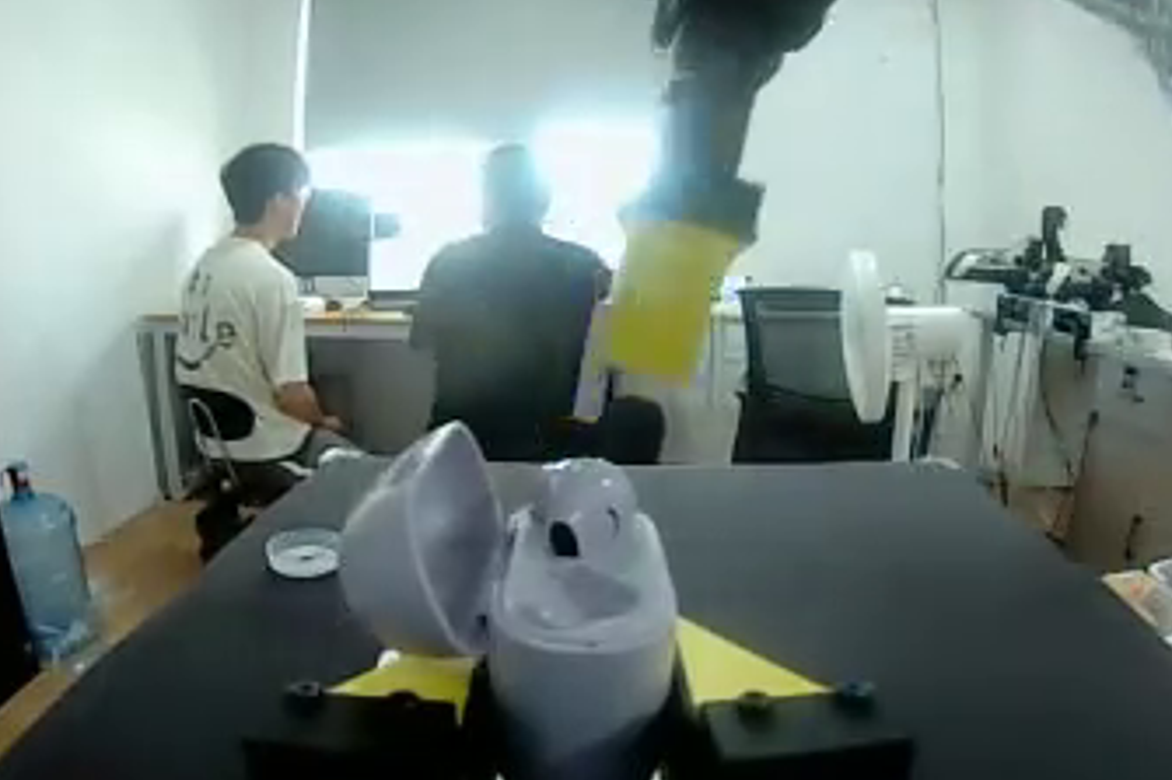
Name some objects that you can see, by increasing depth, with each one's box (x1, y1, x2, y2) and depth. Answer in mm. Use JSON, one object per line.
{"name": "blue water bottle", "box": [0, 462, 98, 661], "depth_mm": 1354}
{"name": "black office chair", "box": [182, 385, 304, 563], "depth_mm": 1718}
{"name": "black office chair", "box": [731, 287, 892, 465], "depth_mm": 1787}
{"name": "computer monitor", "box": [280, 189, 374, 297], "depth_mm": 2475}

